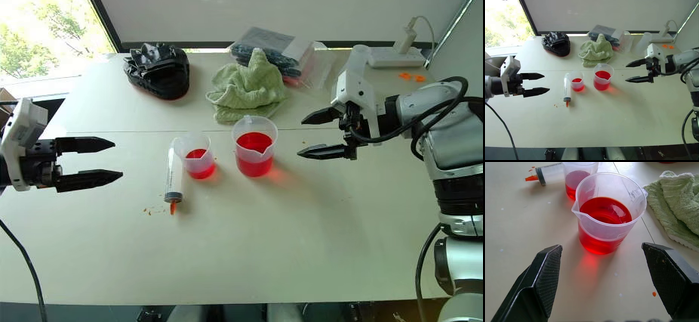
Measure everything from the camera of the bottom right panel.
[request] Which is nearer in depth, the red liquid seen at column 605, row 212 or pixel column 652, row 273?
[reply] pixel column 652, row 273
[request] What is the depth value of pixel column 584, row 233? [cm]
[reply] 20.3 centimeters
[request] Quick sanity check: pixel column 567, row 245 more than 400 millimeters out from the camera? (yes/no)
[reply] no
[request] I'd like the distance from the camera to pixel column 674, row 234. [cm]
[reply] 27.1 centimeters
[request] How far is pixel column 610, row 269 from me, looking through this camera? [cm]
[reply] 24.5 centimeters
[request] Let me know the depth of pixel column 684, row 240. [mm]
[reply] 269 millimeters
